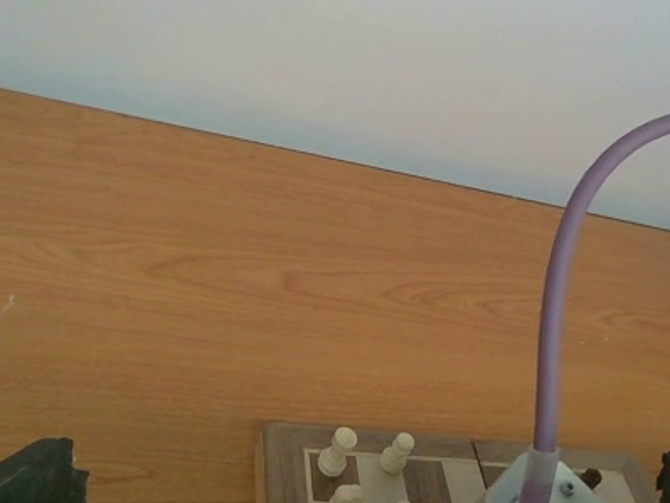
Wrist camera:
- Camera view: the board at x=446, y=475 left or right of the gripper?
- right
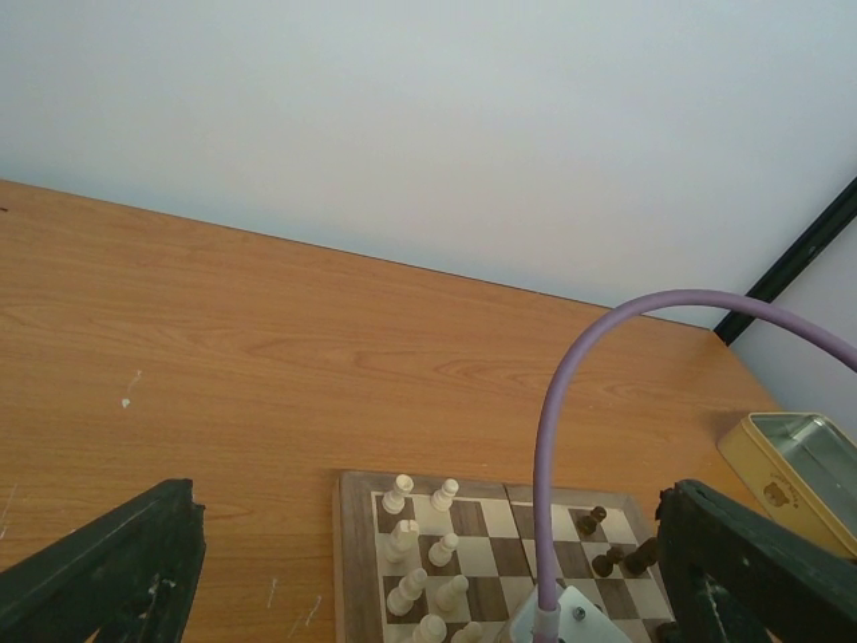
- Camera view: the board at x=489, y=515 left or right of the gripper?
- right
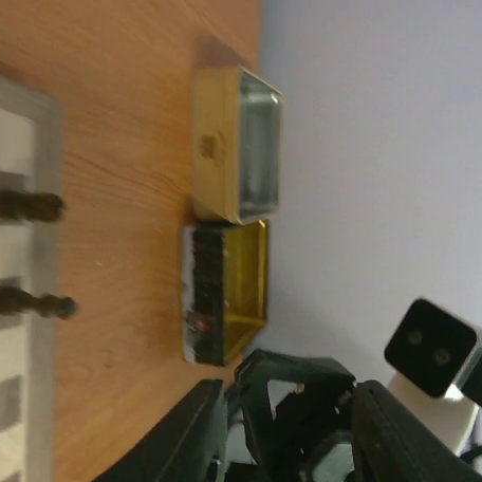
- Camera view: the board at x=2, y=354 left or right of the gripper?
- left
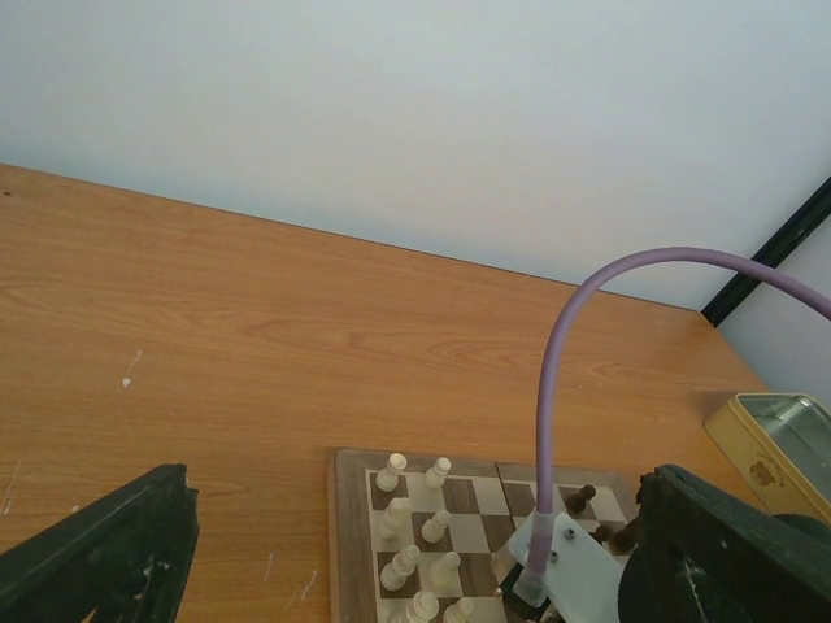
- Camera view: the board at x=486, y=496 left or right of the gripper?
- right
